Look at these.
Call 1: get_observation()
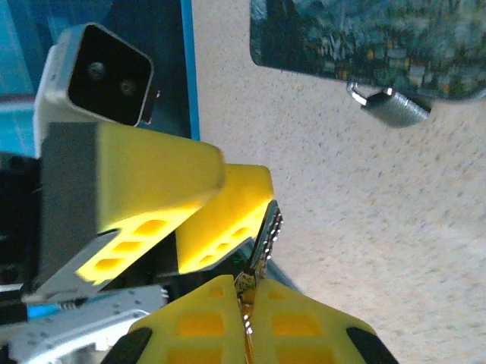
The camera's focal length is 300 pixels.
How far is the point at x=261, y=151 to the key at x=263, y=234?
0.312 m
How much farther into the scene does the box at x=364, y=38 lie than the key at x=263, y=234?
0.037 m
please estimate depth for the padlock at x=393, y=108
0.182 m
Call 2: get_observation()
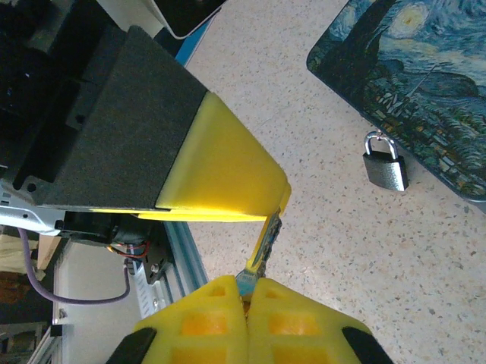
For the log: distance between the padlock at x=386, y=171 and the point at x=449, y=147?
0.073 m
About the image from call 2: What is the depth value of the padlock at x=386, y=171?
0.226 m
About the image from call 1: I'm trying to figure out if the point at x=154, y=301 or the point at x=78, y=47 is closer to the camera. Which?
the point at x=78, y=47
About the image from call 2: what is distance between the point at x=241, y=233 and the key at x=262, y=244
0.268 m
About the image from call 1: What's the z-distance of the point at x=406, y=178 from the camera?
0.211 m
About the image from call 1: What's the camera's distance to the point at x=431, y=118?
0.186 m
